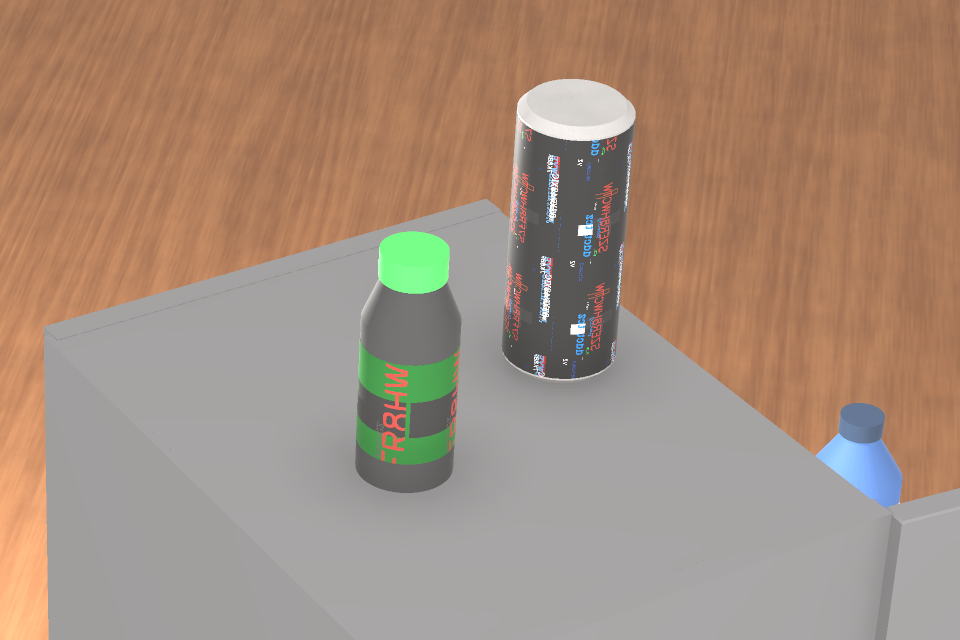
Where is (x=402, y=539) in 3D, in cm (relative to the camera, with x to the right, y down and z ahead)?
(-3.3, 9.4, 151.4)

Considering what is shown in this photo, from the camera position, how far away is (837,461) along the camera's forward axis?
93.13 inches

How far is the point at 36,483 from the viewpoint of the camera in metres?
2.52

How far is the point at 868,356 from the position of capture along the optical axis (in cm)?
272.1

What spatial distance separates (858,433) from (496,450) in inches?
32.07

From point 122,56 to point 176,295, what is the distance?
143.3 centimetres

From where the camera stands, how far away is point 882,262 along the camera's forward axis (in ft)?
9.33

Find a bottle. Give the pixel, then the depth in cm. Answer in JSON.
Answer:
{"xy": [408, 368], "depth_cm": 151.0}

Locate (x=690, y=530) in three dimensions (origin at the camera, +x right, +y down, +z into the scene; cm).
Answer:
(9.1, 9.1, 153.1)

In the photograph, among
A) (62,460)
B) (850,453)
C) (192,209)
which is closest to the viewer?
(62,460)

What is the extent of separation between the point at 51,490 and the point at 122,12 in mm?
1521

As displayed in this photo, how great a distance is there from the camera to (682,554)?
1.51 meters

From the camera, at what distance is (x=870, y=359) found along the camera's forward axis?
2717 mm

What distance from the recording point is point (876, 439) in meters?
2.36

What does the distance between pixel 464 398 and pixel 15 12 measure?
5.292 ft

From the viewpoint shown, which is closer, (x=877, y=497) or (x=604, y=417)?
(x=604, y=417)

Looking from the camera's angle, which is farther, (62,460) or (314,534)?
(62,460)

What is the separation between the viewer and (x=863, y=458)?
2.36 metres
